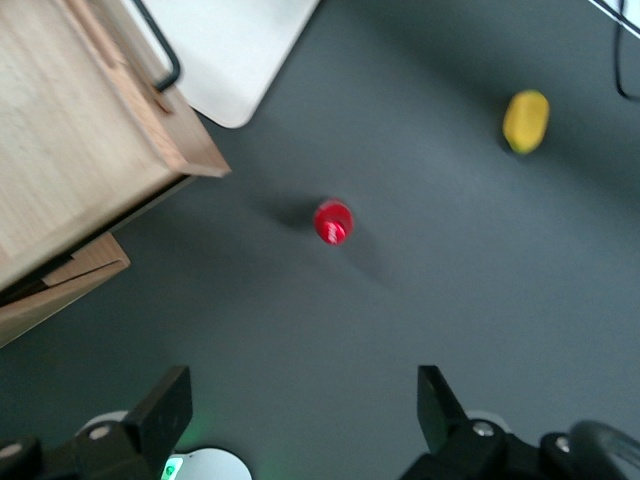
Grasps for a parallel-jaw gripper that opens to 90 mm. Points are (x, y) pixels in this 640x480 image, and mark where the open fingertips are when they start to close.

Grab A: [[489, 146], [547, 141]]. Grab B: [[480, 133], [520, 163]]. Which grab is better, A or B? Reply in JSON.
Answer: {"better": "A", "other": "slips"}

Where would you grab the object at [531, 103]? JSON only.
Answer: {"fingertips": [[493, 111], [550, 121]]}

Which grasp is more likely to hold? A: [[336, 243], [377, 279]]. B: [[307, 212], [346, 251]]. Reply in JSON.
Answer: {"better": "B", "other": "finger_hits_object"}

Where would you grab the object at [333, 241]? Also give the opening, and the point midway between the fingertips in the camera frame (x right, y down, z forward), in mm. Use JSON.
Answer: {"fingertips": [[307, 222], [351, 223]], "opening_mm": 54, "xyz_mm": [6, -21, 475]}

